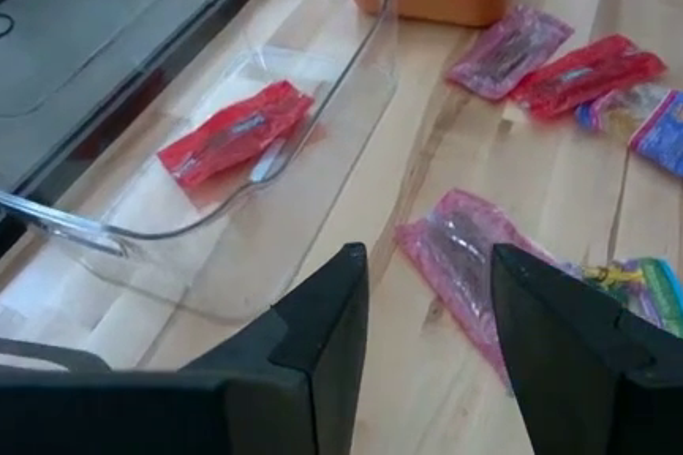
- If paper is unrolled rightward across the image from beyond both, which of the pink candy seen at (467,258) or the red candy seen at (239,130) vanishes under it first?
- The red candy.
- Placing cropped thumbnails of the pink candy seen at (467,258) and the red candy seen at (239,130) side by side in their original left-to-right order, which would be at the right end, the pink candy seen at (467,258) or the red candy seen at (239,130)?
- The pink candy.
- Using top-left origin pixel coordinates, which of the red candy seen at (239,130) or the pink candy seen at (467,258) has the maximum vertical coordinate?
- The pink candy.
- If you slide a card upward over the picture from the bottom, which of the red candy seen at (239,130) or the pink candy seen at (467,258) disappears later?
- The red candy.
